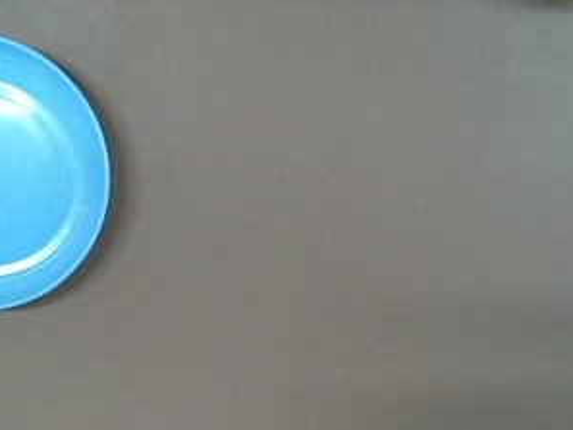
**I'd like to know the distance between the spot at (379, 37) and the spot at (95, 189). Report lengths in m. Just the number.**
0.228

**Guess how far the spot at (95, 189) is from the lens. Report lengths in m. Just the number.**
0.527

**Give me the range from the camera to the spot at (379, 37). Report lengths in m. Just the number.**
0.543

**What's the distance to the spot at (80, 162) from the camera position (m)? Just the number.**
0.530

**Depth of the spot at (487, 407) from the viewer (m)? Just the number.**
0.573

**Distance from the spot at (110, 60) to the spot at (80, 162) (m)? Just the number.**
0.076

